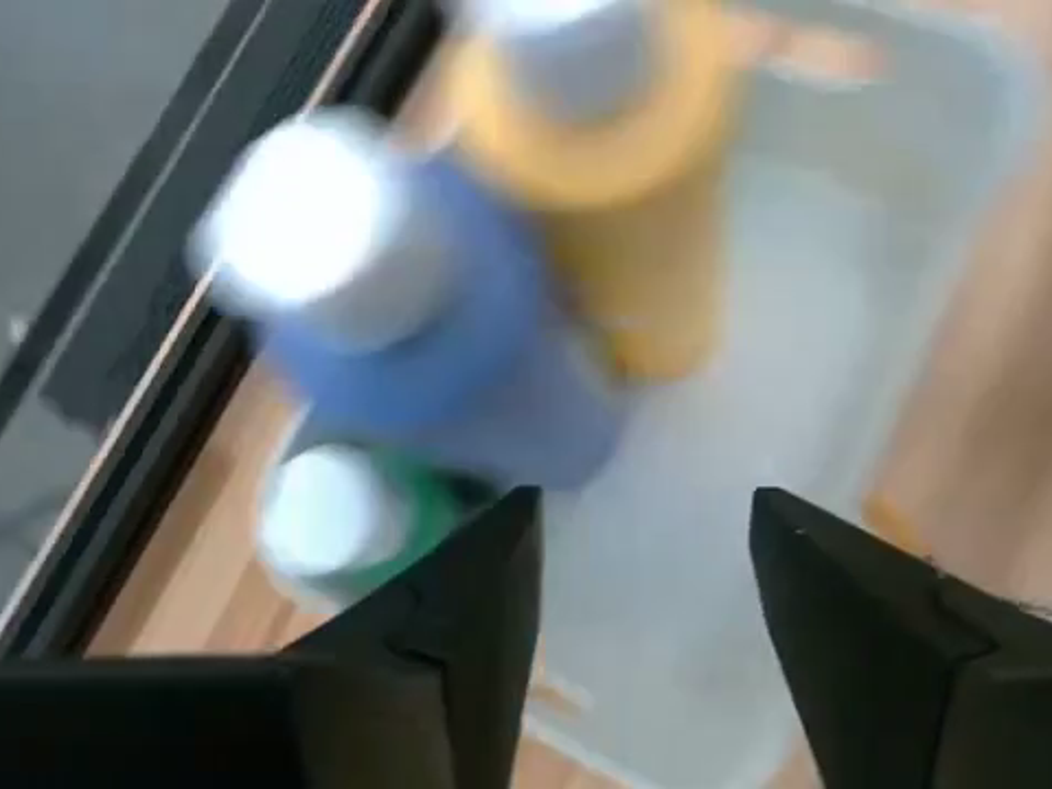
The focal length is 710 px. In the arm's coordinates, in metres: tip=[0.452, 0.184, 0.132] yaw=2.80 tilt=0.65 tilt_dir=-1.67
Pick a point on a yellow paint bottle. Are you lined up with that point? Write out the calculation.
Yellow paint bottle: pixel (614, 178)
Going straight down, the gripper lands at: (691, 567)
Error right in the picture ~ -0.003 m
Error up in the picture ~ 0.054 m
Picture right, in the arm's axes = (cos(yaw), sin(yaw)) = (cos(2.80), sin(2.80)) = (-0.942, 0.335)
Picture up, in the arm's axes = (-sin(yaw), cos(yaw)) = (-0.335, -0.942)
Move = error right * picture right + error up * picture up = -0.003 * (-0.942, 0.335) + 0.054 * (-0.335, -0.942) = (-0.015, -0.052) m
Goal = tip + move = (0.452, 0.184) + (-0.015, -0.052) = (0.437, 0.132) m
Length of the move = sqrt((-0.015)**2 + (-0.052)**2) = 0.054 m
Lined up (within 0.02 m)? 0.054 >= 0.02, so no
